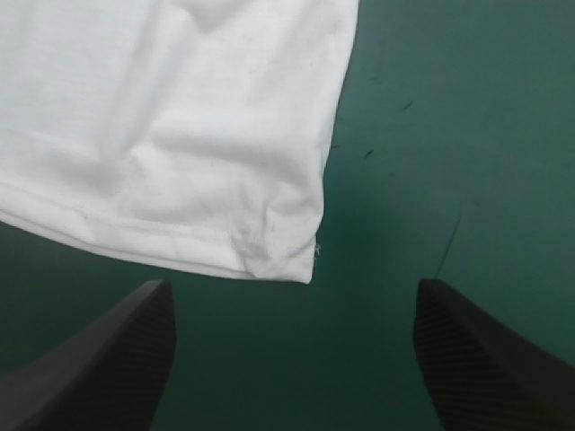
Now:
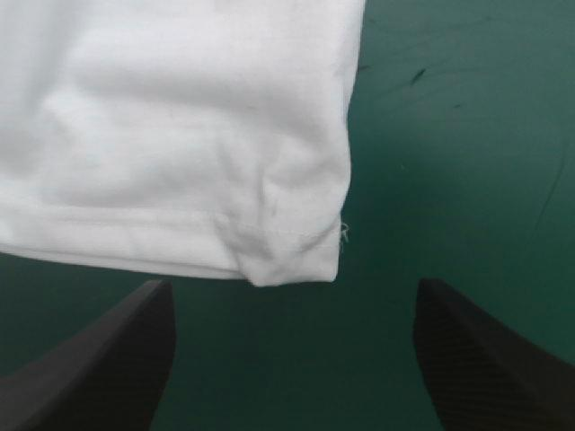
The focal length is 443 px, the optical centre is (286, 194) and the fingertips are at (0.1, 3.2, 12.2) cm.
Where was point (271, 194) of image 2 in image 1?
[271, 218]
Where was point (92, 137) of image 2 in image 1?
[159, 175]
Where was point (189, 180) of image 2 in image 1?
[217, 208]
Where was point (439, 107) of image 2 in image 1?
[381, 173]
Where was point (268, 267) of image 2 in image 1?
[265, 265]
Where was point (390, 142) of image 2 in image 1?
[349, 191]
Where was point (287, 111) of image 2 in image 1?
[285, 167]
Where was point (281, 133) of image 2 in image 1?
[280, 180]
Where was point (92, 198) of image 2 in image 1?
[152, 215]
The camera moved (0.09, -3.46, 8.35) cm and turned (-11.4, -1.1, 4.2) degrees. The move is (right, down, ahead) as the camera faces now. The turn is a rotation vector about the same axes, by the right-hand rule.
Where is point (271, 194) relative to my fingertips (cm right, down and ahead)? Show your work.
Match in image 1: (271, 218)
Lens distortion: small
Without the rotation = (271, 218) rotated by (11.4, 1.1, -4.2) degrees = (278, 130)
Parallax in y = 130 − 194 = -64 px
Pixels from centre = 130 − 194 = -64 px
Depth = (focal length × move down − pixels from centre × move ahead) / parallax = (443 × (-3.46) − (-64) × 8.35) / (-64) = (-1532.78 − (-534.4)) / (-64) = -998.38 / (-64) = 15.6 cm
Right of the camera = (x − centre x) × depth / focal length = (271 − 286) × 15.6 / 443 = -0.5 cm
Down from the camera = (y − centre y) × depth / focal length = (194 − 194) × 15.6 / 443 = 0.0 cm
Offset = (right, down, depth) − fingertips = (-0.5, 0.0, 15.6) − (0.1, 3.2, 12.2) = (-0.6, -3.2, 3.4) cm
Is that point where the fingertips would close? no
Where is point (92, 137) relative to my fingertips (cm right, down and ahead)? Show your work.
Match in image 1: (159, 175)
Lens distortion: small
Without the rotation = (159, 175) rotated by (11.4, 1.1, -4.2) degrees = (161, 95)
Parallax in x = 161 − 92 = 69 px
Pixels from centre = 161 − 286 = -125 px
Depth = (focal length × move right − pixels from centre × move ahead) / parallax = (443 × 0.09 − (-125) × 8.35) / 69 = (39.87 − (-1043.75)) / 69 = 1083.62 / 69 = 15.7 cm
Right of the camera = (x − centre x) × depth / focal length = (92 − 286) × 15.7 / 443 = -6.9 cm
Down from the camera = (y − centre y) × depth / focal length = (137 − 194) × 15.7 / 443 = -2.0 cm
Offset = (right, down, depth) − fingertips = (-6.9, -2.0, 15.7) − (0.1, 3.2, 12.2) = (-7.0, -5.2, 3.5) cm
Is that point where the fingertips would close? no
